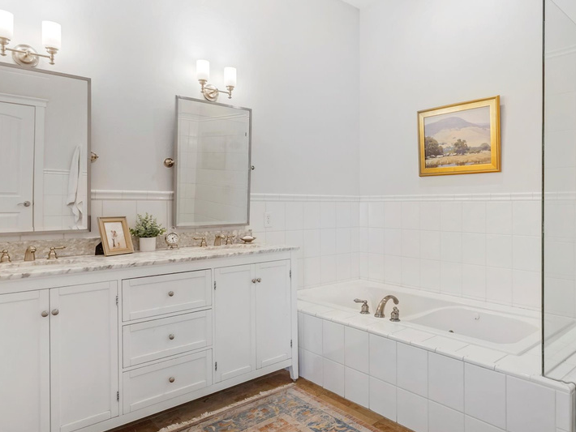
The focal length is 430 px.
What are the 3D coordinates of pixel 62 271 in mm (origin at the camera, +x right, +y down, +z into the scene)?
(-931, 232, 1897)

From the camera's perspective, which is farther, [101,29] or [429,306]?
[429,306]

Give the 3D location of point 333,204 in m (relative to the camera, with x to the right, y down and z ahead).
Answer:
(0.40, -0.10, 3.60)

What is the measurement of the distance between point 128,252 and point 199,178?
64 centimetres

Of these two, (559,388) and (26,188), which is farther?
(26,188)

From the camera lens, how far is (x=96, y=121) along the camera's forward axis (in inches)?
95.8

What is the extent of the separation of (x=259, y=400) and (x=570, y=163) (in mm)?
2019

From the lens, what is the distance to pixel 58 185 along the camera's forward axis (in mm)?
2265

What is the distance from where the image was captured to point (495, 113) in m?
2.75

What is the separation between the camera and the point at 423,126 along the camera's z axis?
127 inches

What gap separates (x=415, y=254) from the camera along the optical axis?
3317 millimetres

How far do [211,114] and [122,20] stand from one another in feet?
2.34

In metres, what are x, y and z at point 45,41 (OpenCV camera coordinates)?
(-1.16, -0.84, 2.17)

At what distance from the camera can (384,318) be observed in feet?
8.63

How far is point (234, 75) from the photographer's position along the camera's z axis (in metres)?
2.88

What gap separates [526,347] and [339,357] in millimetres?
1014

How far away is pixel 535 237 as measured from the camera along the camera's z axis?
260cm

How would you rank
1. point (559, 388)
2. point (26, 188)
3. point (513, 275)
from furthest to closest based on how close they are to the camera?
point (513, 275)
point (26, 188)
point (559, 388)

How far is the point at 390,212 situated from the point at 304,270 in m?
0.87

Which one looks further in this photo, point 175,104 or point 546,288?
point 175,104

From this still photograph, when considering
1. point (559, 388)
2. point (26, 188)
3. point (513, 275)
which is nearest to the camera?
point (559, 388)

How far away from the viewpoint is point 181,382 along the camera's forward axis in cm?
225

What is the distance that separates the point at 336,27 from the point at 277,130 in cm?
115
